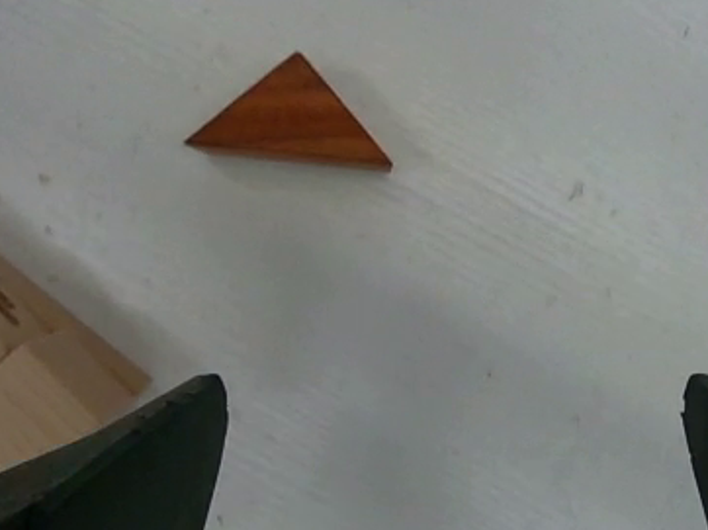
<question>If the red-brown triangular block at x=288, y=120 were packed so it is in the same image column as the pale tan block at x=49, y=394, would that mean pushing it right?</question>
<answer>no</answer>
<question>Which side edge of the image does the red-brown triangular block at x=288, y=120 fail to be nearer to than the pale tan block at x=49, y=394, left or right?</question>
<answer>left</answer>
